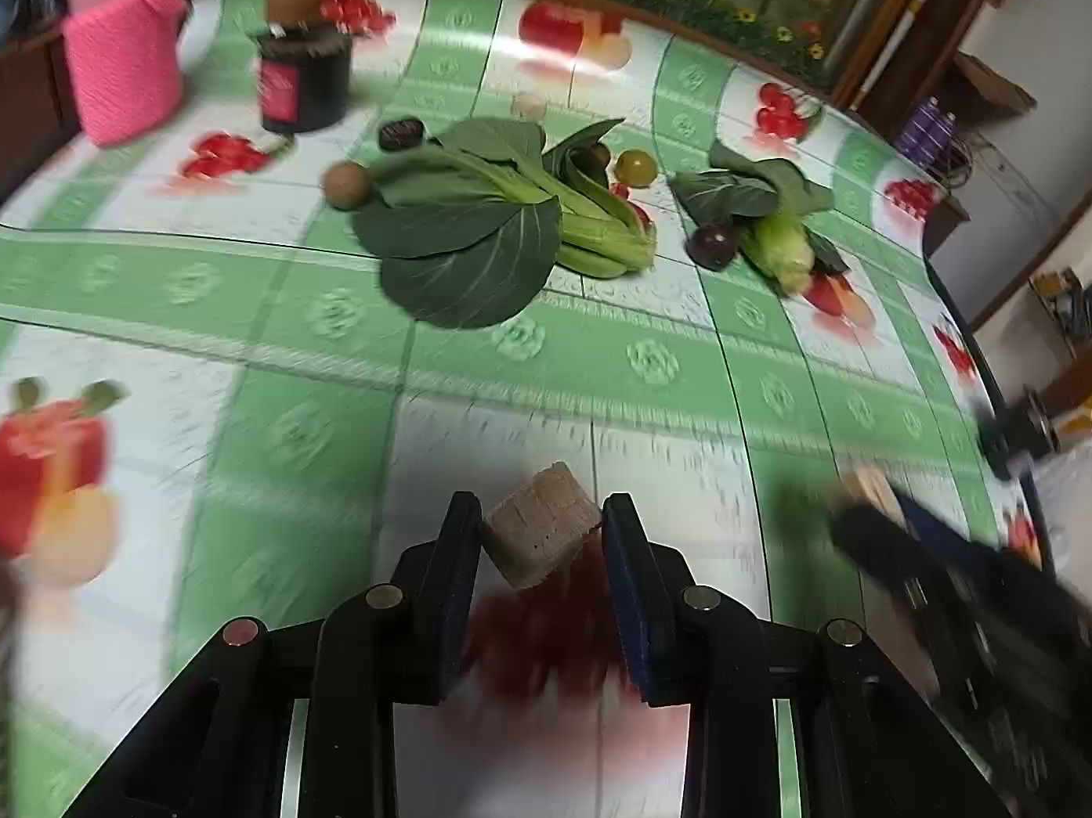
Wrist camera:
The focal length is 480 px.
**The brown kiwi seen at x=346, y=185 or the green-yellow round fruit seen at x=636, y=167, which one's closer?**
the brown kiwi

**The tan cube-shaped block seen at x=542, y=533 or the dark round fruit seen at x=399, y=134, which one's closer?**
the tan cube-shaped block

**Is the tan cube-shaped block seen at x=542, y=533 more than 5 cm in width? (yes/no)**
no

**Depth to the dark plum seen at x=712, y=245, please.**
approximately 23.7 cm

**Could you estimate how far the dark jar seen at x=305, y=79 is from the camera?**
approximately 19.8 cm

